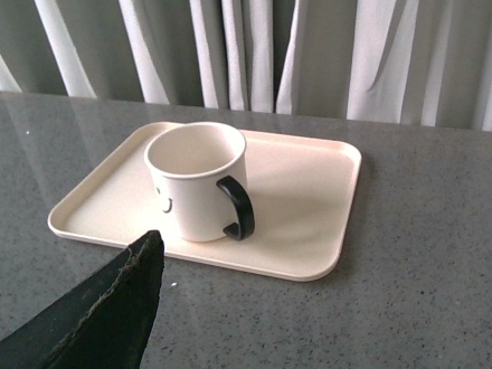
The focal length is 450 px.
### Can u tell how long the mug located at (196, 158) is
118 mm

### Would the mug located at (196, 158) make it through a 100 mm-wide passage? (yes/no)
yes

